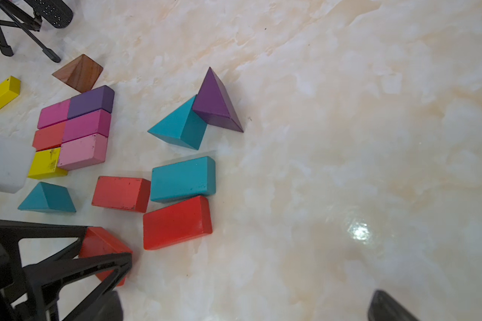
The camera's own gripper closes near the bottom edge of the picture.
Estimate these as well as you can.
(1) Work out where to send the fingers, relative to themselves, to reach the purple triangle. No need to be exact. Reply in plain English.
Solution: Move 28mm to the left, 31mm up and 150mm forward.
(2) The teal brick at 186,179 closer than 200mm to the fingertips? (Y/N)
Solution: Y
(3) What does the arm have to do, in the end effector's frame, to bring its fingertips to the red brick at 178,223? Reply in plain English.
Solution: The TCP reaches the red brick at 178,223 after a tool-frame translation of 57mm to the left, 48mm down and 107mm forward.
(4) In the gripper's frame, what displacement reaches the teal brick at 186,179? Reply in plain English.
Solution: In the gripper's frame, the offset from the fingertips to the teal brick at 186,179 is 53mm to the left, 22mm down and 131mm forward.
